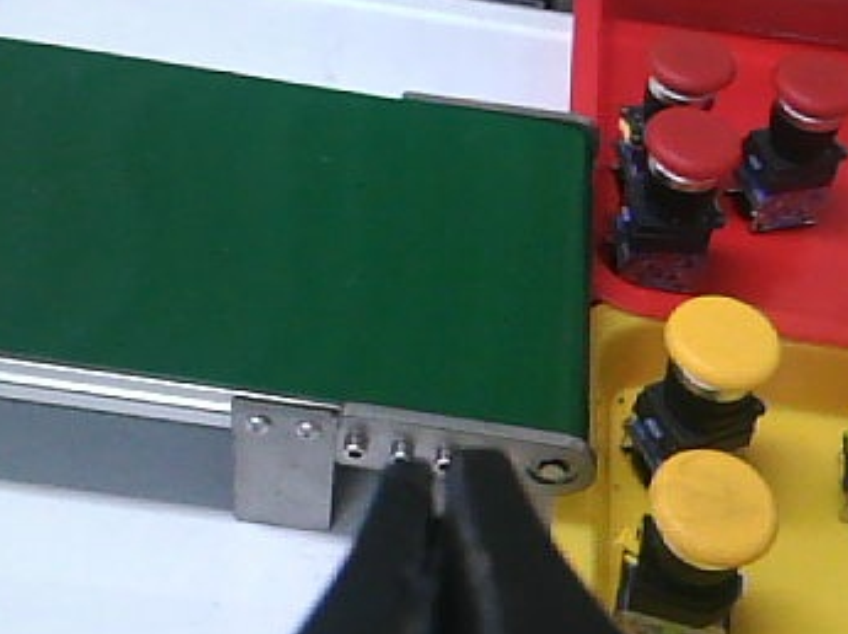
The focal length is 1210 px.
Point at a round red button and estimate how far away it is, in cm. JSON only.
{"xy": [694, 143], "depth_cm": 46.0}
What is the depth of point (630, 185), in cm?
49.8
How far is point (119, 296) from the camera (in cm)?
39.2
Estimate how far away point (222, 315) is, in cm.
39.1
